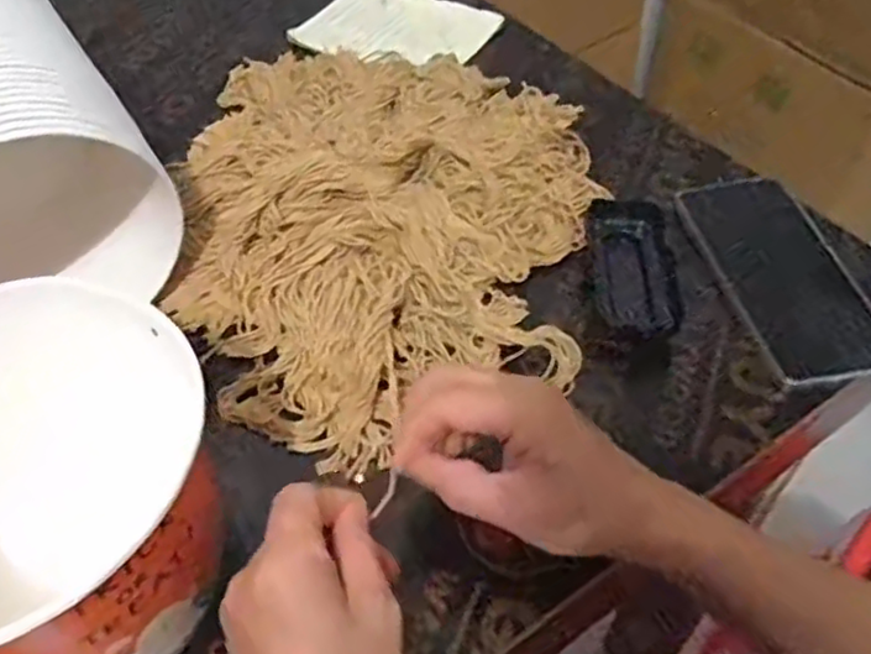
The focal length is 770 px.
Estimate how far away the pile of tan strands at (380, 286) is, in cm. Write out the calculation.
Endpoints: (181, 194), (608, 194)
True span ~ 30.4 cm
Apparent span = 608 - 181 = 427 px
Distance = focal length * true span / apparent span = 770 * 30.4 / 427 = 54.8 cm
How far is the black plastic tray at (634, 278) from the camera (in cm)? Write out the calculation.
Endpoints: (621, 200), (643, 339)
True span ~ 9.5 cm
Apparent span = sqrt((643 - 621)**2 + (339 - 200)**2) = 141 px
Distance = focal length * true span / apparent span = 770 * 9.5 / 141 = 51.9 cm
